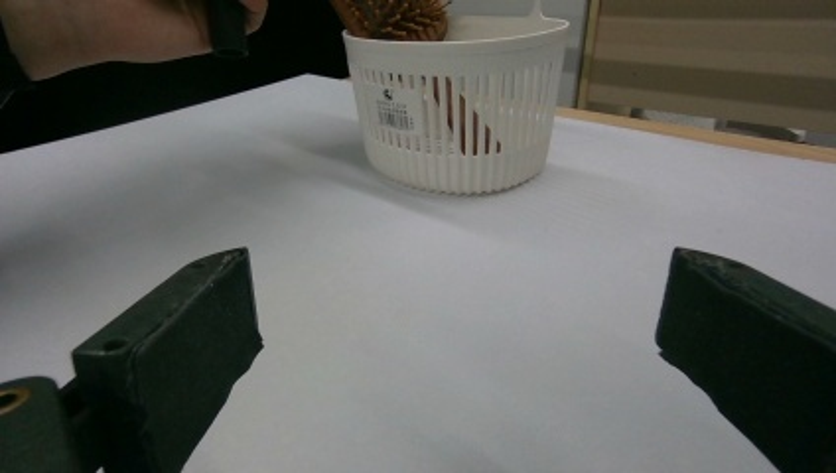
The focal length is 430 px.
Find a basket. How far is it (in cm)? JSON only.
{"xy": [456, 93], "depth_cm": 26.0}
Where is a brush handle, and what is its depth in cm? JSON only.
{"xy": [231, 26], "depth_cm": 30.5}
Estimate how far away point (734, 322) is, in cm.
7.3
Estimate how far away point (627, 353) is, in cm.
17.7
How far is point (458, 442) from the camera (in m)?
0.150
